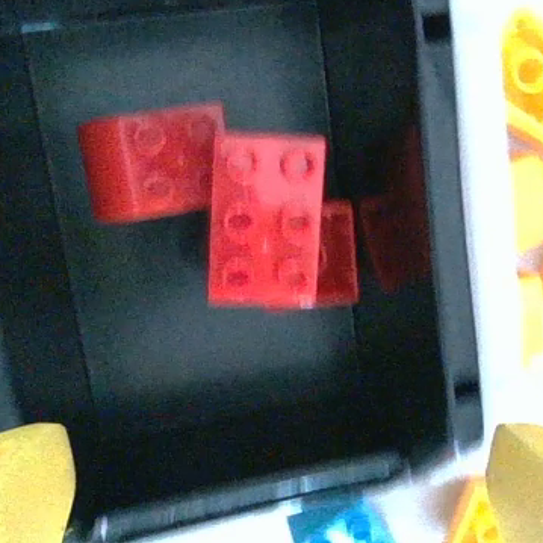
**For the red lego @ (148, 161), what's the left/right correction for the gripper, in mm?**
The horizontal offset in the image from the tool tip to the red lego @ (148, 161) is 39 mm to the left.

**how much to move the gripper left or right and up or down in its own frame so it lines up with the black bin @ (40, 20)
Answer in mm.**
In the gripper's frame, pointing the fingers straight at the black bin @ (40, 20) calls for a shift of 74 mm to the left and 50 mm up.

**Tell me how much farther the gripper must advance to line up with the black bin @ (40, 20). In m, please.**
Depth-wise, along the approach, the black bin @ (40, 20) lies in front of the fingers by 0.126 m.

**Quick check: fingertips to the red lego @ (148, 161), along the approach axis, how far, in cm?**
The approach depth from the fingertips to the red lego @ (148, 161) is about 10.4 cm.

